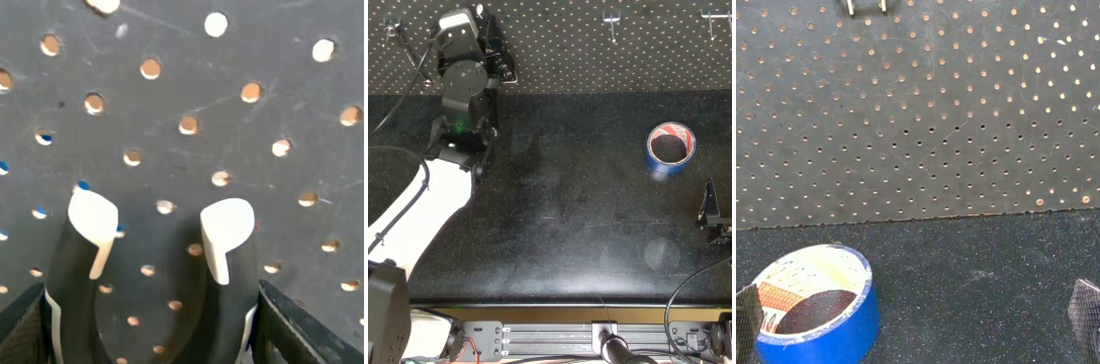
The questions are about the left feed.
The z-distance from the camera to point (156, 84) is 84 mm.
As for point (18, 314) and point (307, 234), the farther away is point (307, 234).
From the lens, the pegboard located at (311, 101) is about 87 mm away.
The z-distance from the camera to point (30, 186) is 97 mm.
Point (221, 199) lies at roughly 99 mm from the camera.
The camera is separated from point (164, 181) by 96 mm.
